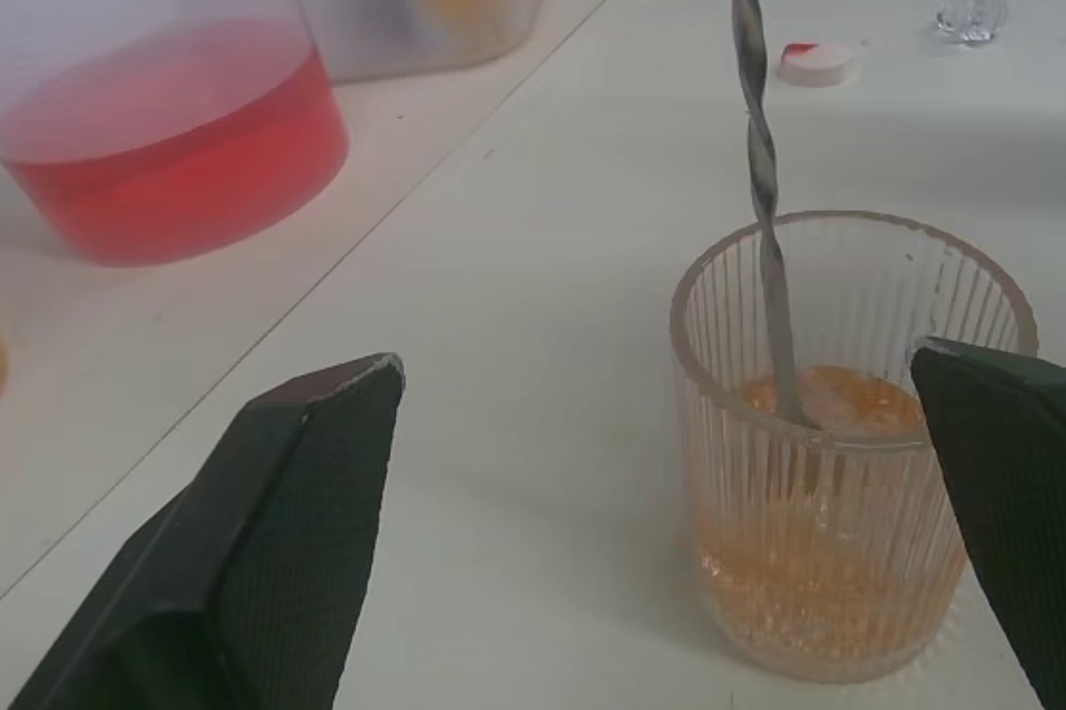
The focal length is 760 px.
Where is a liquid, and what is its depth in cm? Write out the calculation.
Location: (182, 140)
Endpoints: (33, 198), (330, 88)
Apparent span = √((330 − 33)² + (198 − 88)²) = 317 px
True span ≈ 14.8 cm
Depth = focal length × true span / apparent span = 760 × 14.8 / 317 = 35.5 cm
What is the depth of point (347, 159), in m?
0.434
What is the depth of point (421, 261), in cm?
35.1
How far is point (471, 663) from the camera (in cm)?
20.1
